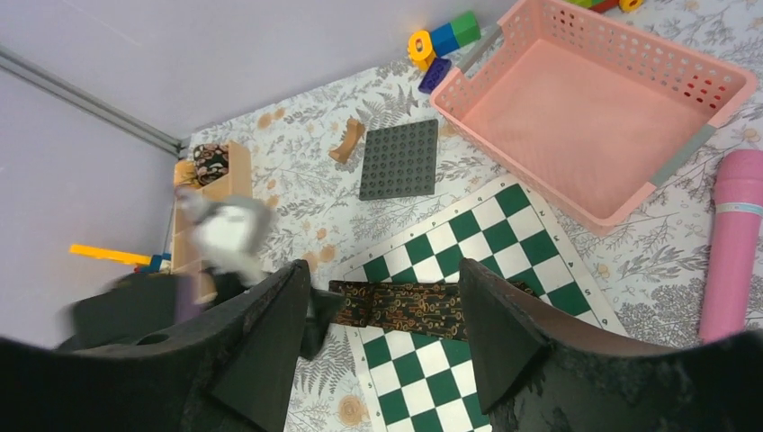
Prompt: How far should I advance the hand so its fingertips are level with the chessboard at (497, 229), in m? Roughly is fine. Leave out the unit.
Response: 0.25

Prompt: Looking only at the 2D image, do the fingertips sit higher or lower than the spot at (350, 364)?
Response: higher

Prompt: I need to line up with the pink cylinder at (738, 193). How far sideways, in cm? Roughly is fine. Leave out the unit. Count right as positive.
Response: 36

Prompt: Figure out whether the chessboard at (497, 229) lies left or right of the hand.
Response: right

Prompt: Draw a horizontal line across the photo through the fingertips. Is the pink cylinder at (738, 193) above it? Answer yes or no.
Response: yes

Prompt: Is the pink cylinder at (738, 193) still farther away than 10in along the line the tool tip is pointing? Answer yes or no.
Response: no

